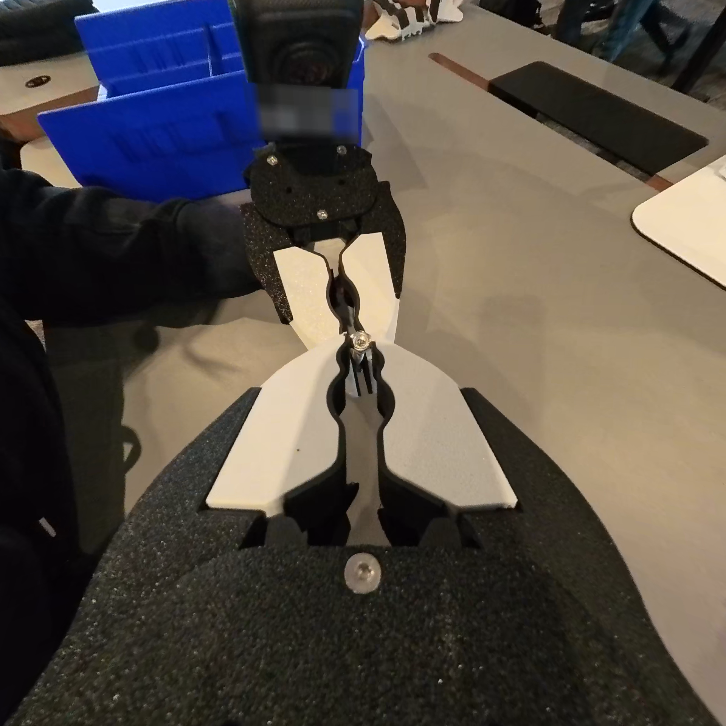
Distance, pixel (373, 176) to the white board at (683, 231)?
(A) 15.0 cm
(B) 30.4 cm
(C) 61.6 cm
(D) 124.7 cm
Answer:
(B)
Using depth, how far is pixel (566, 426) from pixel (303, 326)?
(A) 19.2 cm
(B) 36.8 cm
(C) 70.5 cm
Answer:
(A)
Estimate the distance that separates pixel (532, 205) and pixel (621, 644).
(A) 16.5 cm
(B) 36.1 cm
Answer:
(B)
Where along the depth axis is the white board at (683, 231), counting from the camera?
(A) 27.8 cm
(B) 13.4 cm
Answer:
(A)
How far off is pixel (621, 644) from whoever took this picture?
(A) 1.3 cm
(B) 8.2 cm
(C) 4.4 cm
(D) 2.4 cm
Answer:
(C)
